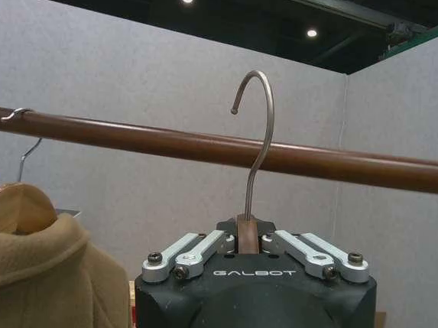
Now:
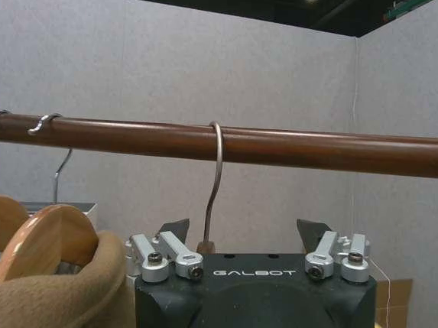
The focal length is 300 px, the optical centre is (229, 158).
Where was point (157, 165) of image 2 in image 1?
[145, 179]
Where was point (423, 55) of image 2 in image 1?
[404, 95]
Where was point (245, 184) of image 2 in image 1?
[230, 206]
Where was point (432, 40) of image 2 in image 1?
[412, 83]
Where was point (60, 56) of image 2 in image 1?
[64, 69]
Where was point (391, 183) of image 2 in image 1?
[371, 215]
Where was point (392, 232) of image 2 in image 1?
[369, 264]
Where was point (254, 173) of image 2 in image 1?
[239, 196]
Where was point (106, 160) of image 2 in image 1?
[96, 170]
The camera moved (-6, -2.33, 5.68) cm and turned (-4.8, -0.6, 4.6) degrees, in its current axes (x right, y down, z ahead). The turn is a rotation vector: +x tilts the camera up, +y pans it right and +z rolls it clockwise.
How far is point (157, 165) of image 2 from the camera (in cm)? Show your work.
Same point in image 1: (145, 179)
Lens distortion: small
Corrected for the turn = (145, 179) rotated by (4.8, 0.6, -4.6) degrees = (150, 160)
Shift in x = 150 - 157 = -7 px, too small to triangulate
Depth by eye ≈ 175.3 cm
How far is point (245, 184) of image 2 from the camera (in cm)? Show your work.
Same point in image 1: (230, 206)
Lens distortion: small
Corrected for the turn = (230, 206) rotated by (4.8, 0.6, -4.6) degrees = (236, 180)
Shift in x = 236 - 245 = -9 px, too small to triangulate
Depth by eye ≈ 190.4 cm
